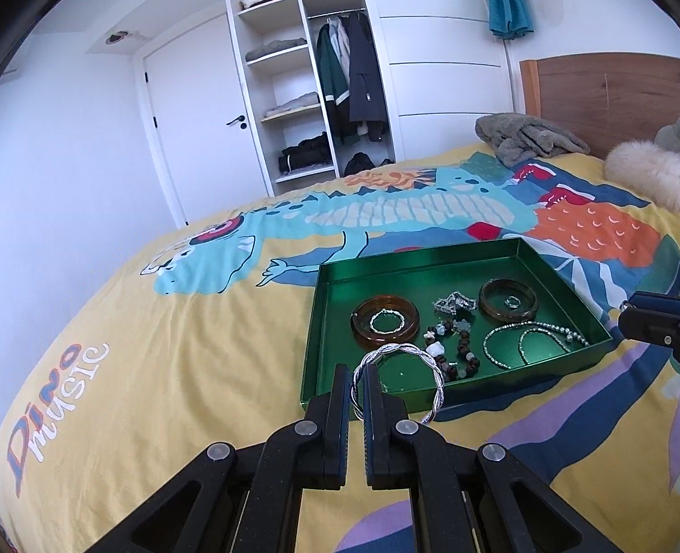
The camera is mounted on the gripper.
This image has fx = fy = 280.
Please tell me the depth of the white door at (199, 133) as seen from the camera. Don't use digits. seventy-two inches
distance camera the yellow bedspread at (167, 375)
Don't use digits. twelve inches
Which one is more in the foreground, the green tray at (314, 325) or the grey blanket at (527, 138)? the green tray
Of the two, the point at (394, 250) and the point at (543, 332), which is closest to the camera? the point at (543, 332)
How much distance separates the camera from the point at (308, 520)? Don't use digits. six inches
